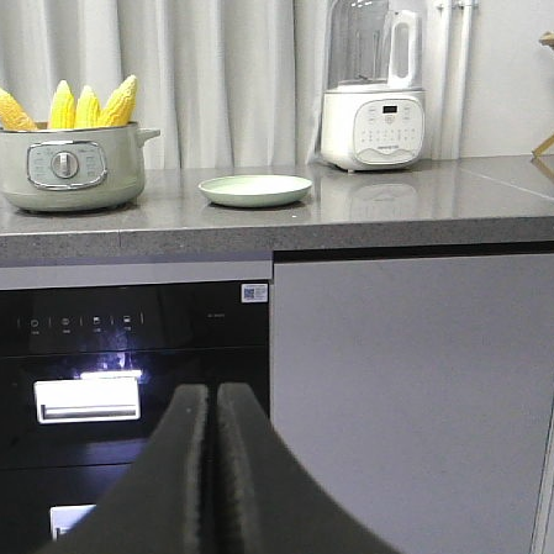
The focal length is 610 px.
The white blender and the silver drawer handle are 32.6 inches apart.
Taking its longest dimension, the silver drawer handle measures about 6.5 inches.
